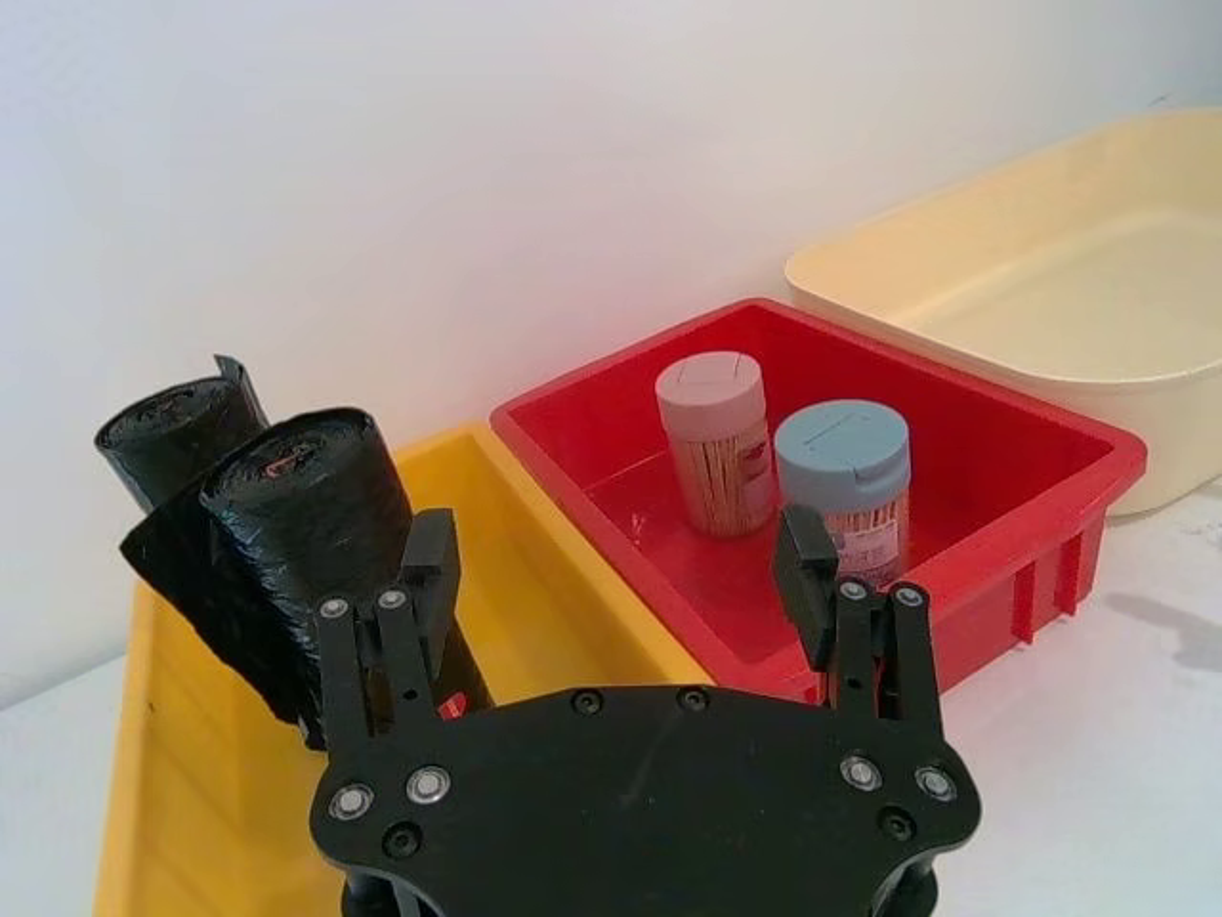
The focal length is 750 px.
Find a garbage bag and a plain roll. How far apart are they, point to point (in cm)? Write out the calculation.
Garbage bag: pixel (308, 505), depth ~ 18.9 cm
Plain roll: pixel (174, 430), depth ~ 24.9 cm
Offset across the image ~ 7.2 cm
Depth offset = 24.9 - 18.9 = 6.0 cm
Straight-line distance = sqrt(offset across the image**2 + depth offset**2) = sqrt(7.2**2 + 6.0**2) = 9.4 cm
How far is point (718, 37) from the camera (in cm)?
46.4
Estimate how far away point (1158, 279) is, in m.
0.531
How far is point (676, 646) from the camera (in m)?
0.247
